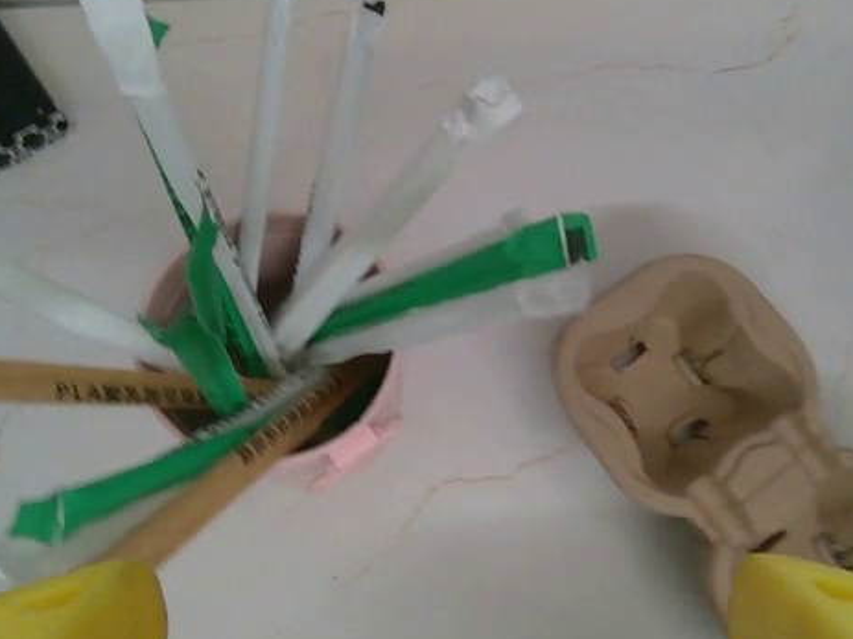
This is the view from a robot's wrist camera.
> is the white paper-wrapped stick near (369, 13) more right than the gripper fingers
no
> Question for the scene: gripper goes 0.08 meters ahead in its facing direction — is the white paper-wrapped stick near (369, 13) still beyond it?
yes
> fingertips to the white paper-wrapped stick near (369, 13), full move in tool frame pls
0.021 meters left, 0.063 meters up and 0.152 meters forward
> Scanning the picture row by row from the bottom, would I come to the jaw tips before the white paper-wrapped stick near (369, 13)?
yes
